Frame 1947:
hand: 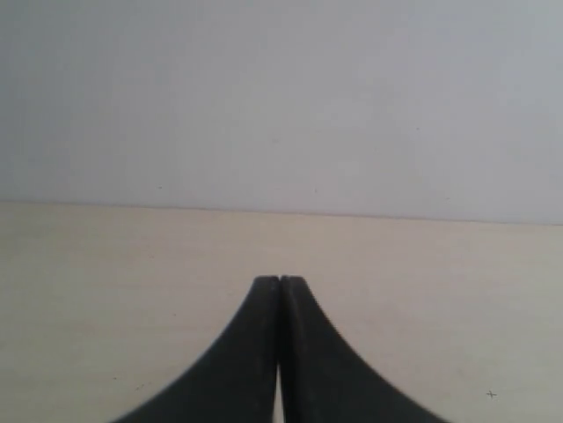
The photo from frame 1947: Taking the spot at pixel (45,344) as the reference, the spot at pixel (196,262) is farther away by 15cm.
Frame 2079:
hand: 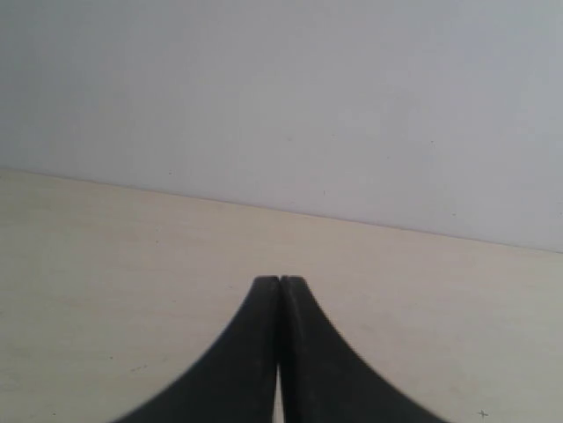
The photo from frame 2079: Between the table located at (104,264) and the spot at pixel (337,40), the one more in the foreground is the table located at (104,264).
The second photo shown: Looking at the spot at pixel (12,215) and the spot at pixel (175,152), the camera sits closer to the spot at pixel (12,215).
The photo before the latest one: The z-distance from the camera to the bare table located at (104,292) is 48cm.
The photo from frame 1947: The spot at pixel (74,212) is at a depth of 64cm.
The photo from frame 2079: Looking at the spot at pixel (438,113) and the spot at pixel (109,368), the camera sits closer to the spot at pixel (109,368).
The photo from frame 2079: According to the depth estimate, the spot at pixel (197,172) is 69cm from the camera.
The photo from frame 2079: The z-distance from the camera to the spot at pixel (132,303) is 44cm.
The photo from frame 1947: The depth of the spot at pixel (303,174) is 71cm.
